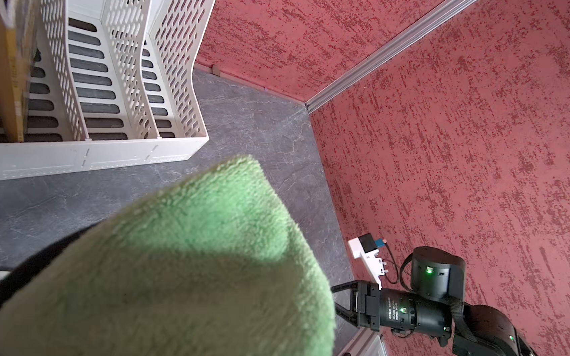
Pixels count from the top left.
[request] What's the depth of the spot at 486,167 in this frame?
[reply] 0.583 meters
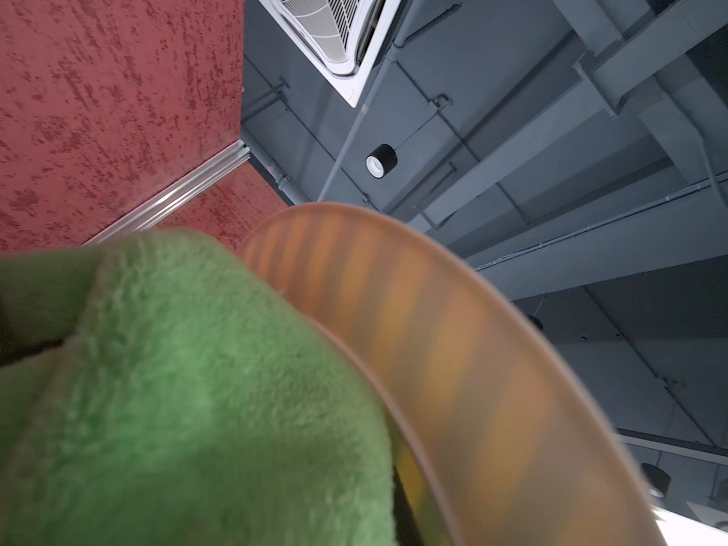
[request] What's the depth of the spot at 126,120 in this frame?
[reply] 0.451 meters
